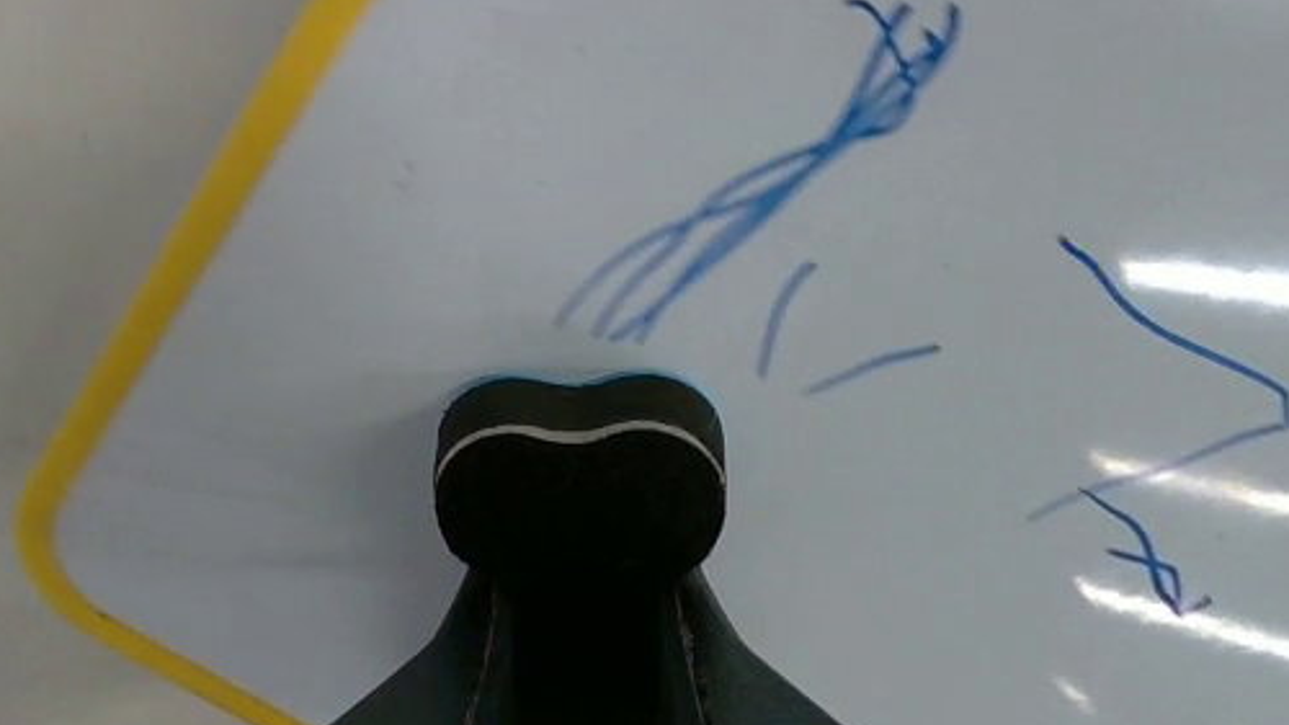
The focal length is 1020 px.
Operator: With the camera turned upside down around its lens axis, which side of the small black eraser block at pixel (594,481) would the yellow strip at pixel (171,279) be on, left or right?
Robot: right
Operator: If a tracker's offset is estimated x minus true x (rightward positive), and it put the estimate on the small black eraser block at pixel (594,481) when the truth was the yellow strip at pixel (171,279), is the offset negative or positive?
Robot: positive
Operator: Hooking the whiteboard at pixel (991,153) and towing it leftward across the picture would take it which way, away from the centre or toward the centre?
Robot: toward the centre
